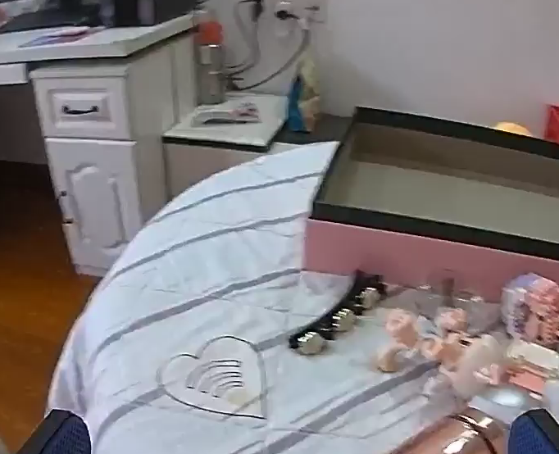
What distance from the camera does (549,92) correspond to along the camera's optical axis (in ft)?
4.573

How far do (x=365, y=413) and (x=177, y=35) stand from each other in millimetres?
1324

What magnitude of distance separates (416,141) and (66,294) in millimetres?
1238

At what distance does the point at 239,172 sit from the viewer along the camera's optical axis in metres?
0.531

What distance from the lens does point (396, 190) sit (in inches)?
19.62

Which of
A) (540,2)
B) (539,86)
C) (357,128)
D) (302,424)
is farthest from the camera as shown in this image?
(539,86)

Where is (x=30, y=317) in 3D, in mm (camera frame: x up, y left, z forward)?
(-255, 738, 1349)

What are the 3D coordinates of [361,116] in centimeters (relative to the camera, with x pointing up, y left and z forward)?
(12.4, -9.1, 55.3)

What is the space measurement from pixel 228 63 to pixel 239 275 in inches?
53.94

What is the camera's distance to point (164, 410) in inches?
10.61

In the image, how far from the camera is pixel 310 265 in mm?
387

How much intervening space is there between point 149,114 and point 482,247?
1121 millimetres

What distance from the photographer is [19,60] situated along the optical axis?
1180 mm

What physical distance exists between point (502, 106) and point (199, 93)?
3.147ft

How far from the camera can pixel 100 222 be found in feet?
4.600

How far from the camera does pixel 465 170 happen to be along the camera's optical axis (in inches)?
21.53

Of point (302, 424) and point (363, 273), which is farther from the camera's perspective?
point (363, 273)

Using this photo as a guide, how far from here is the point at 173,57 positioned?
4.466ft

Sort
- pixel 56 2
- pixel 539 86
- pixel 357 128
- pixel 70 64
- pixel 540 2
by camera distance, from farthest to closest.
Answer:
pixel 56 2, pixel 539 86, pixel 540 2, pixel 70 64, pixel 357 128

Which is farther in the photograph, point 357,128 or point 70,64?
point 70,64

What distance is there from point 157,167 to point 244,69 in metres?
0.473

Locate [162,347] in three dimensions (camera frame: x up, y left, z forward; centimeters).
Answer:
(-7.6, 7.5, 31.2)
